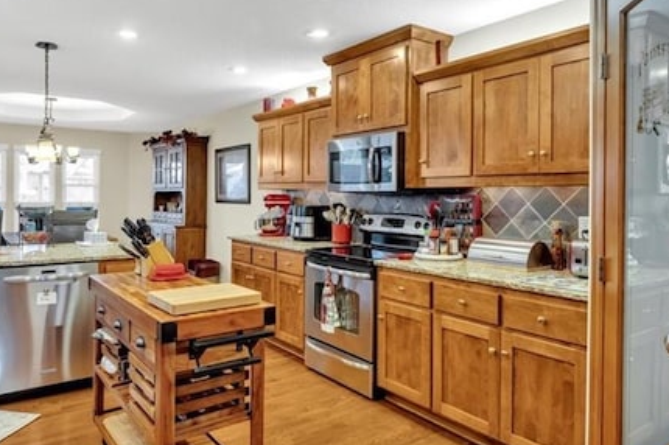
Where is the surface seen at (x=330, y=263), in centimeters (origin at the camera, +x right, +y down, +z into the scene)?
(-4, 28, 346)

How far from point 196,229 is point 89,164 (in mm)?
2986

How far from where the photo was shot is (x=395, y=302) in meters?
3.02

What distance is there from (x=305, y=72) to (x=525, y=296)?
116 inches

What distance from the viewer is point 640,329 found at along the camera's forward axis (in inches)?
67.2

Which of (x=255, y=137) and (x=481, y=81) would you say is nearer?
(x=481, y=81)

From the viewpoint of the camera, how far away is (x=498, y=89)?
9.33 feet

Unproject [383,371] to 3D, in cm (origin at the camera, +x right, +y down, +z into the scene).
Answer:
(30, 92, 313)

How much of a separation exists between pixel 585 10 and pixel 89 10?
2.89 metres

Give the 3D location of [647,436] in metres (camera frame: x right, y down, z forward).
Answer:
(1.00, 0.68, 1.68)

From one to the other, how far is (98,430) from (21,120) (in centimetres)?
621

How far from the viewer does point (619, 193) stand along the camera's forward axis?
177 centimetres

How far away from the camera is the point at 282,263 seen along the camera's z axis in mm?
4053

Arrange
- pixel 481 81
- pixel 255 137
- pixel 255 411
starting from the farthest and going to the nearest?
pixel 255 137, pixel 481 81, pixel 255 411

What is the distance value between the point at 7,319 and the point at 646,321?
329 centimetres

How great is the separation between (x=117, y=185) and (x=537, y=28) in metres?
7.48

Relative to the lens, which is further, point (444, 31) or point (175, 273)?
point (444, 31)

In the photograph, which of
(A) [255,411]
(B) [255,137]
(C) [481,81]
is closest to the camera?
(A) [255,411]

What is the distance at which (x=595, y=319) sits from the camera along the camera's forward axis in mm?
1921

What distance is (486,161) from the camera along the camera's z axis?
2934 millimetres

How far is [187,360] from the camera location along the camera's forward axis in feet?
5.94

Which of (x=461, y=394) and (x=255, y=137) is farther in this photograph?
(x=255, y=137)

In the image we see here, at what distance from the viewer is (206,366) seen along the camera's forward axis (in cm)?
183
